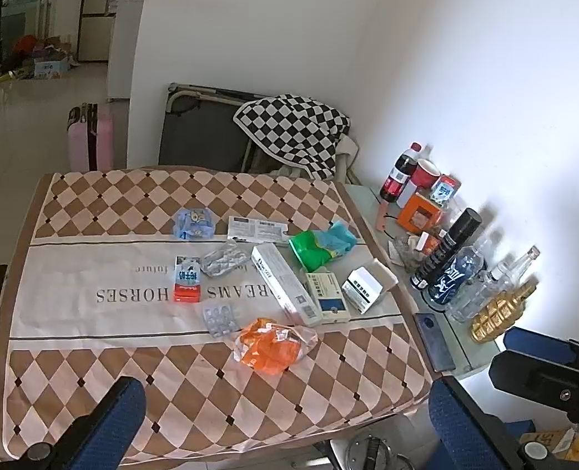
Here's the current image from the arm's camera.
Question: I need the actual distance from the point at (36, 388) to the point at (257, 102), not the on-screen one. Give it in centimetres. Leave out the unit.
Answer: 128.1

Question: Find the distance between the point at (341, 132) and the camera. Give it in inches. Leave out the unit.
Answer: 58.0

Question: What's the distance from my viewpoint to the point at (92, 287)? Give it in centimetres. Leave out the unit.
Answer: 55.8

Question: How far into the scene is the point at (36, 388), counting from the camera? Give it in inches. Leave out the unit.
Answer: 15.2

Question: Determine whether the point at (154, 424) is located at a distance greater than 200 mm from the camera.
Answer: Yes

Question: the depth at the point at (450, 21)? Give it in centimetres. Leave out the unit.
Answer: 88.8

